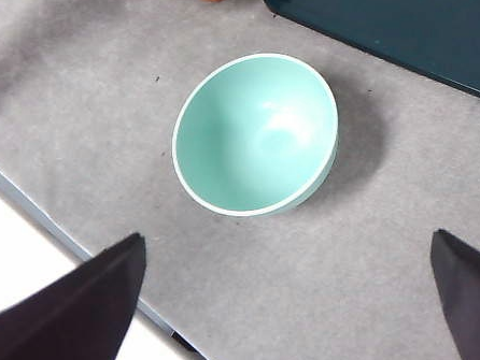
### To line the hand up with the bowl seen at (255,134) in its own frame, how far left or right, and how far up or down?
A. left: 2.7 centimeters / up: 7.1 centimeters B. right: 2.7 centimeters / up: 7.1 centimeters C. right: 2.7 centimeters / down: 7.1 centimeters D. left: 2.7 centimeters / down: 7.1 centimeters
D.

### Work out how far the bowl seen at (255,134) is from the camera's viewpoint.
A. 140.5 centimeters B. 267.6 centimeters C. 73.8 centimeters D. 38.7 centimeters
D.

